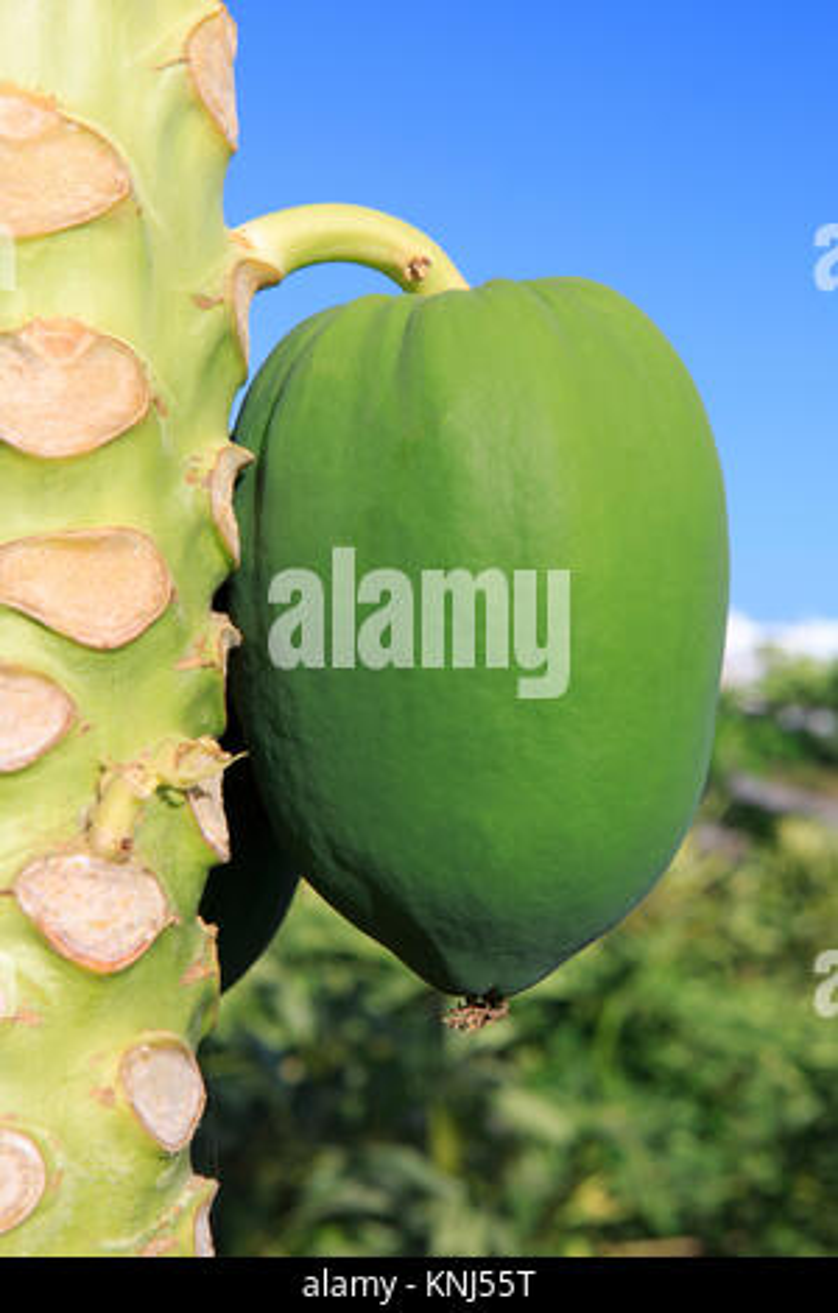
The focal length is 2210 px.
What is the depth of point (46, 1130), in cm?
46.7
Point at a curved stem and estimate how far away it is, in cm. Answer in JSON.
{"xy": [350, 244], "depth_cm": 54.7}
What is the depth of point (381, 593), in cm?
49.0
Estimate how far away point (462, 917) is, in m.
0.50
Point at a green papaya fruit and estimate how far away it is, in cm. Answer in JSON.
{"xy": [479, 615], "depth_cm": 48.8}
